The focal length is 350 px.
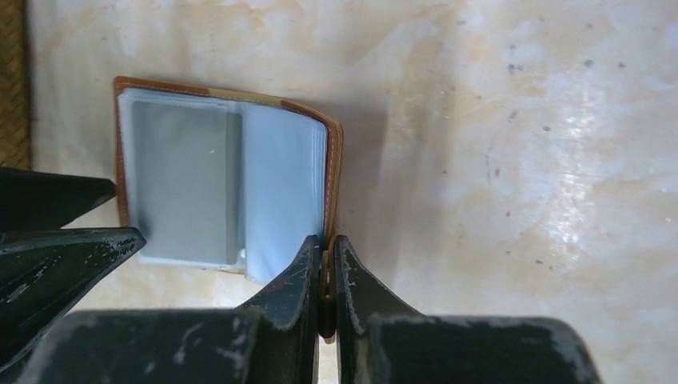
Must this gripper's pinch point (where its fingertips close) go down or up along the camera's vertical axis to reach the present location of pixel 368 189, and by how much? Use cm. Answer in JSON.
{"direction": "up", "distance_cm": 2.3}

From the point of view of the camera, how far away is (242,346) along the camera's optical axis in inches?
1.27

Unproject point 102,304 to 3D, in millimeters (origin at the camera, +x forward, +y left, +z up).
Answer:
(275, 190, -89)

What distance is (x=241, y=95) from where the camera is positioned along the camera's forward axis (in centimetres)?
17.4

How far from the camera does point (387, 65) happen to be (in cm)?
14.9

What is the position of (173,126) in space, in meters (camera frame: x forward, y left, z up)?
(0.173, 0.083, 0.034)

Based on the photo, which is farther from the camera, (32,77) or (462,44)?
(32,77)

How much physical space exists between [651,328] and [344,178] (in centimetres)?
14.2

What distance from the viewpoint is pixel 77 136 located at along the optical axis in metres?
0.232

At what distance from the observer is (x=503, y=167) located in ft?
0.469

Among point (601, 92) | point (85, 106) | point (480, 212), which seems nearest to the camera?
point (601, 92)

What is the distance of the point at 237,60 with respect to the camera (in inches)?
6.84

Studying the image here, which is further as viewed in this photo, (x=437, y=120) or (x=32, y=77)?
(x=32, y=77)

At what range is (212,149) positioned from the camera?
0.572 feet

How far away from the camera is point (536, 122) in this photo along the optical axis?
13.4 cm

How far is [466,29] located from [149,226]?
0.610 feet

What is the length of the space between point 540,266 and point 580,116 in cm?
6.4

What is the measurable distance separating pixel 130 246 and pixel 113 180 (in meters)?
0.077

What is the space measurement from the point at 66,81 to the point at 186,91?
105 millimetres

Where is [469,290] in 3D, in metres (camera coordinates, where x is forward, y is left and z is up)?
(0.162, -0.061, -0.045)

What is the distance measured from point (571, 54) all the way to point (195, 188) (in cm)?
17.7

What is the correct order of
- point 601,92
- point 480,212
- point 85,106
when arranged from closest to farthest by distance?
point 601,92, point 480,212, point 85,106

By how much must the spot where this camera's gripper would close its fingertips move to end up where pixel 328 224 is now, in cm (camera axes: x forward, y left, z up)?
(-0.3, 0.1, 0.8)

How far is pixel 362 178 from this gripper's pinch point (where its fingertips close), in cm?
3.6

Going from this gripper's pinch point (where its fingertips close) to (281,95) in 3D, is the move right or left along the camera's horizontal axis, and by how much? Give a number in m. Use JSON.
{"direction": "left", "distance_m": 0.024}

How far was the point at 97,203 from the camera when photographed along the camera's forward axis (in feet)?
0.705

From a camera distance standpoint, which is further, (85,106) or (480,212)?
(85,106)
